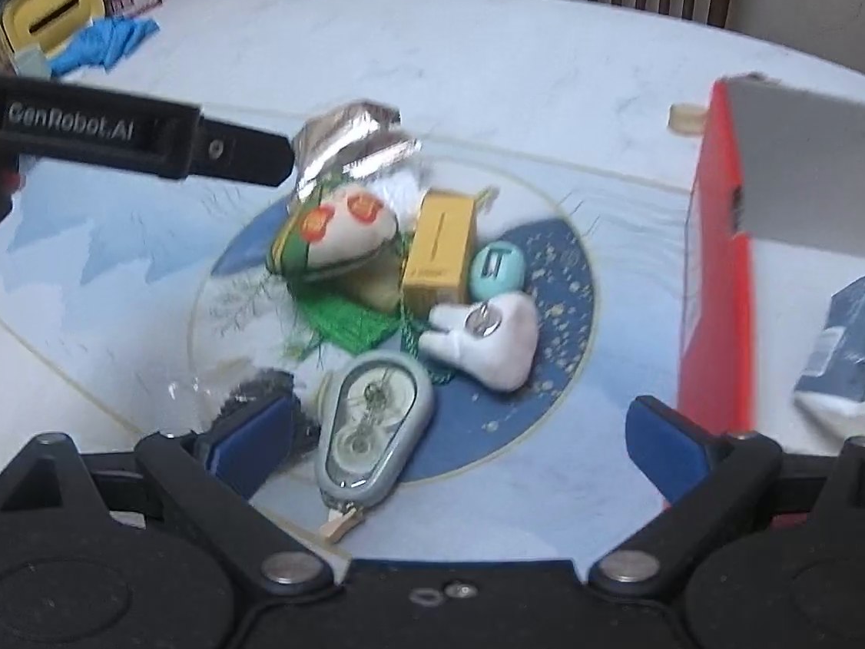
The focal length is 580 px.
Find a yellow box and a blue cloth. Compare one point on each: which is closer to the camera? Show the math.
Yellow box: at (438, 263), depth ≈ 30.4 cm
Blue cloth: at (105, 41), depth ≈ 64.3 cm
Compare the depths: 30.4 < 64.3
Answer: yellow box
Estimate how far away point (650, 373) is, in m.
0.284
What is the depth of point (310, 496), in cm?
25.3
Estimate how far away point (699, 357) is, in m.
0.230
